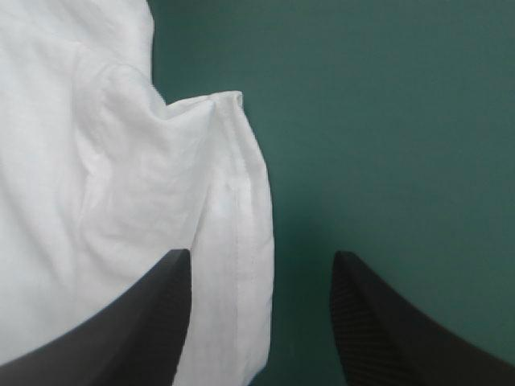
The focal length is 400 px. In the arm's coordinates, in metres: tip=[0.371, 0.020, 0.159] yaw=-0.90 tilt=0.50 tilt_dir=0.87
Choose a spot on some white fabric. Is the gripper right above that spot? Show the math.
White fabric: pixel (117, 177)
Where the gripper would land: (274, 258)
Error right in the image ≈ -0.084 m
Error up in the image ≈ 0.040 m
Image right, in the arm's axes = (cos(yaw), sin(yaw)) = (cos(-0.90), sin(-0.90)) = (0.622, -0.783)
Image up, in the arm's axes = (-sin(yaw), cos(yaw)) = (0.783, 0.622)
Move = error right × image right + error up × image up = -0.084 × (0.622, -0.783) + 0.040 × (0.783, 0.622) = (-0.021, 0.091) m
Target = tip + move = (0.371, 0.020) + (-0.021, 0.091) = (0.350, 0.111) m
Length of the move = √((-0.021)² + 0.091²) = 0.093 m
Lined up (within 0.02 m)? 0.093 ≥ 0.02, so no
